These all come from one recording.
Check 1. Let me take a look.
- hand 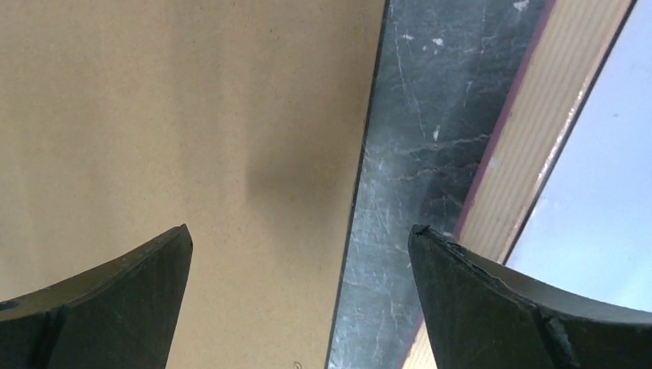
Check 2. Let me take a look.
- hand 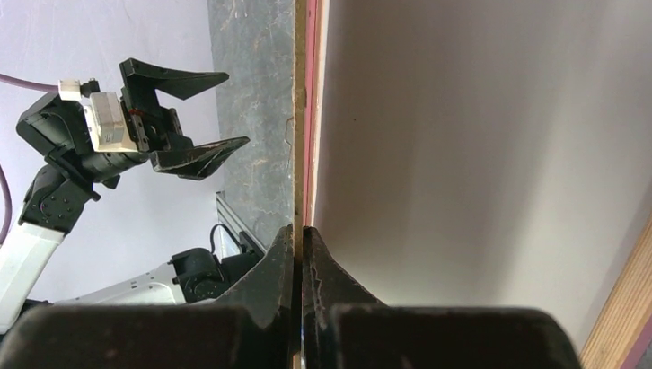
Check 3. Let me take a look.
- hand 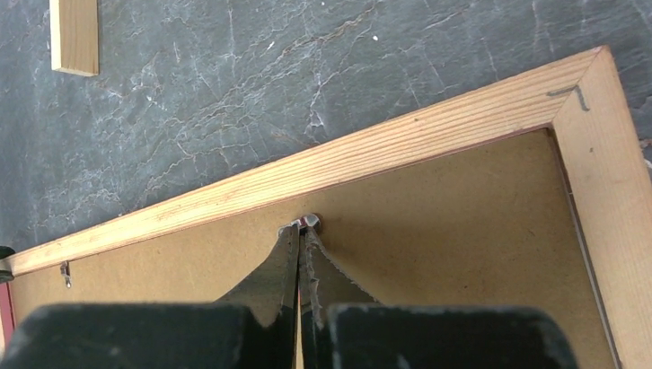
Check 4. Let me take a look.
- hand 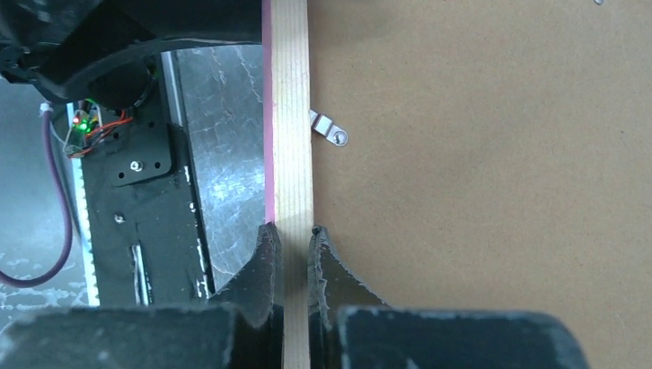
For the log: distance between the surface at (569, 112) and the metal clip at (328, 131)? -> 14.0 centimeters
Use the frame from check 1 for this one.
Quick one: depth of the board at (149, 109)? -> 18.5 centimeters
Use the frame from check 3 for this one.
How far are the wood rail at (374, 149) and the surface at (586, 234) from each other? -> 6.2 centimeters
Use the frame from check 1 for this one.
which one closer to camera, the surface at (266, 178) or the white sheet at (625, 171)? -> the white sheet at (625, 171)
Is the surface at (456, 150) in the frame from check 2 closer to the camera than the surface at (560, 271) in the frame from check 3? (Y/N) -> N
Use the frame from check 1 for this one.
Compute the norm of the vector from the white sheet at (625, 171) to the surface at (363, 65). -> 9.5 centimeters
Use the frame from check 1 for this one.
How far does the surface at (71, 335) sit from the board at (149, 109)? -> 13.8 centimeters
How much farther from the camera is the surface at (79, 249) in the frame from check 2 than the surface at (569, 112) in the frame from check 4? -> 61.7 centimeters
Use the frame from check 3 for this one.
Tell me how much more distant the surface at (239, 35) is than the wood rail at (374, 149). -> 5.4 centimeters
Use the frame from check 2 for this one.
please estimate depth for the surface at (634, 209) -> 18.2 centimeters
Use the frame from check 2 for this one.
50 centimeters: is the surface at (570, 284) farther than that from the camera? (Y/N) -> N
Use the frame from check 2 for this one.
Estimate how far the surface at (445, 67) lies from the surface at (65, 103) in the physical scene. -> 40.3 centimeters
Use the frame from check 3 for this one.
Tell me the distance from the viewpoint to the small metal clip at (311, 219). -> 15.3 centimeters
